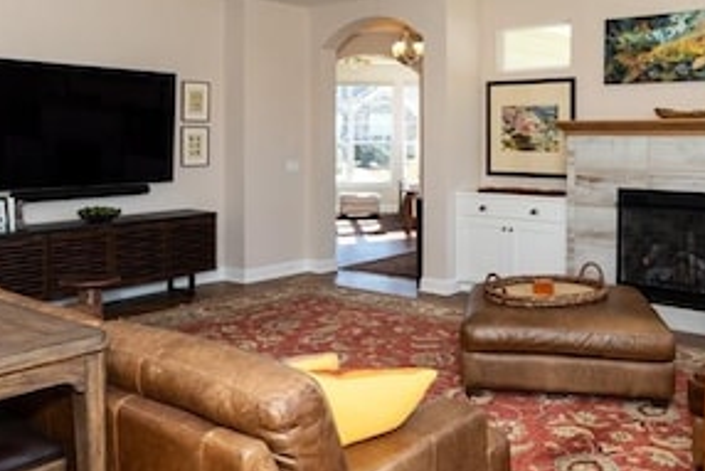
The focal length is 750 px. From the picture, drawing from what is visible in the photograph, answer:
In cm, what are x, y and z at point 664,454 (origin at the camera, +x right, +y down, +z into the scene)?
(140, 98, 339)

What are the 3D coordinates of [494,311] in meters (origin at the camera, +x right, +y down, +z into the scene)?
(0.79, 0.42, 4.18)

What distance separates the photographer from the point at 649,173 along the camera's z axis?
565cm

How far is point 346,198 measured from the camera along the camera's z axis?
12.3 m

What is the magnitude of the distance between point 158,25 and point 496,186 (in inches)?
136

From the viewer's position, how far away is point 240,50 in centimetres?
713

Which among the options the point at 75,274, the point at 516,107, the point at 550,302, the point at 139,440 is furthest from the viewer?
the point at 516,107

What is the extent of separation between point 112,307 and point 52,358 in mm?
4766

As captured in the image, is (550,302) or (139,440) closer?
(139,440)

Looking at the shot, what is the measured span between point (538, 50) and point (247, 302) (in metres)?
3.42

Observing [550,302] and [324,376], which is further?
[550,302]

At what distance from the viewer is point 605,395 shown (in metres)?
4.02

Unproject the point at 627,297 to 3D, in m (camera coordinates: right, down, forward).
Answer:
(1.66, 0.36, 4.48)

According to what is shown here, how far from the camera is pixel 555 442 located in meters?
3.54

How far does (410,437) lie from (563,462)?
4.95 feet

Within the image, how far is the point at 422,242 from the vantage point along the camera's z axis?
6977 millimetres

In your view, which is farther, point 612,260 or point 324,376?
point 612,260

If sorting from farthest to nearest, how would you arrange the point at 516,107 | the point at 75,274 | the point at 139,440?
the point at 516,107 → the point at 75,274 → the point at 139,440

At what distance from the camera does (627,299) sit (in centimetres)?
441

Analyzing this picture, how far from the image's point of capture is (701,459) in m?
3.07

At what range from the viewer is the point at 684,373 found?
4.52m

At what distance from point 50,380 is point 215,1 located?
6.03 m

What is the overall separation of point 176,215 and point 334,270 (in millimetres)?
2045
